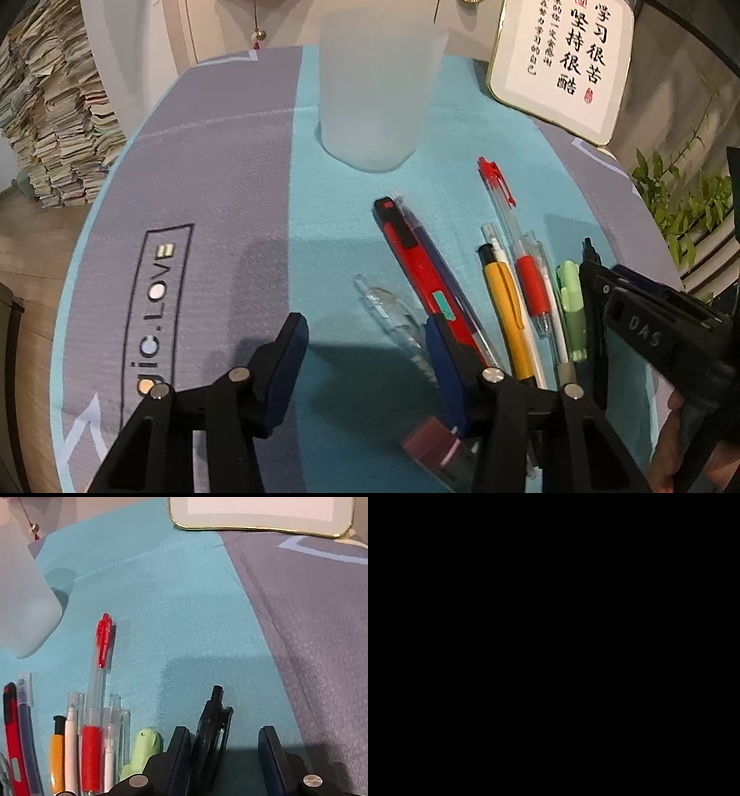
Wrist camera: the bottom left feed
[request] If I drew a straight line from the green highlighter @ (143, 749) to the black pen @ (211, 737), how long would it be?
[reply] 35 millimeters
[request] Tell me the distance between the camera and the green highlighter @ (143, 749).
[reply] 119 millimeters
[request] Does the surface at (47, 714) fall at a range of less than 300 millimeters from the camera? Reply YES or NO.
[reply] YES
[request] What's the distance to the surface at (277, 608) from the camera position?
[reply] 169 millimeters
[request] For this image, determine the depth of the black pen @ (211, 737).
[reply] 118 millimeters
